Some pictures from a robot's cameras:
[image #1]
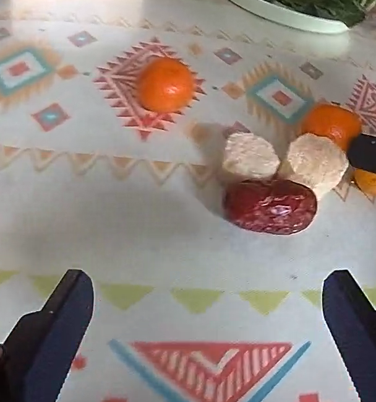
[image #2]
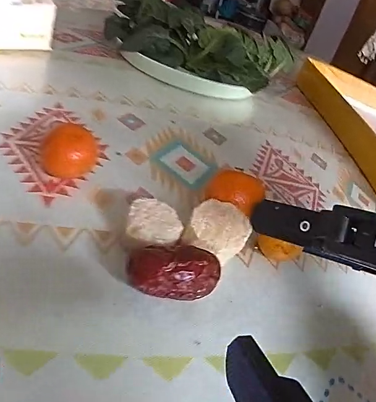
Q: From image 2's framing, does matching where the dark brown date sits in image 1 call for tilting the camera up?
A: no
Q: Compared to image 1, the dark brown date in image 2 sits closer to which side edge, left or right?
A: left
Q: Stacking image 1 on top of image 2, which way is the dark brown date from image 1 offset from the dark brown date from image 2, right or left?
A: right
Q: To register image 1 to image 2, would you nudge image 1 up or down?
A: down
